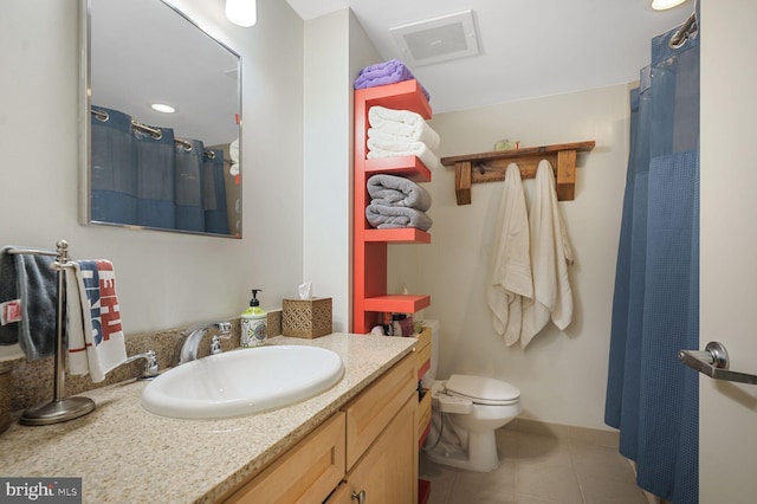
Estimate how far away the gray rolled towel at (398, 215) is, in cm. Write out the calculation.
Endpoints: (365, 213), (432, 223)
Physical span ~ 29.3 cm
Span in pixels = sqrt((432 - 365)**2 + (223 - 213)**2) = 68 px
Focal length ~ 340 px
Distance = focal length * physical span / span in pixels = 340 * 29.3 / 68 = 146.5 cm
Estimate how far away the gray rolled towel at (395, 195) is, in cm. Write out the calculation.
Endpoints: (367, 184), (431, 199)
Physical span ~ 28.1 cm
Span in pixels = sqrt((431 - 367)**2 + (199 - 184)**2) = 66 px
Distance = focal length * physical span / span in pixels = 340 * 28.1 / 66 = 144.8 cm
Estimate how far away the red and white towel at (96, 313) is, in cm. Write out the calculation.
Endpoints: (95, 259), (97, 383)
Physical span ~ 23.7 cm
Span in pixels = sqrt((97 - 95)**2 + (383 - 259)**2) = 124 px
Distance = focal length * physical span / span in pixels = 340 * 23.7 / 124 = 65.0 cm
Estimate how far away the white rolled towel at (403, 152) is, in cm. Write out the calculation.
Endpoints: (367, 145), (438, 158)
Physical span ~ 31.3 cm
Span in pixels = sqrt((438 - 367)**2 + (158 - 145)**2) = 72 px
Distance = focal length * physical span / span in pixels = 340 * 31.3 / 72 = 147.8 cm
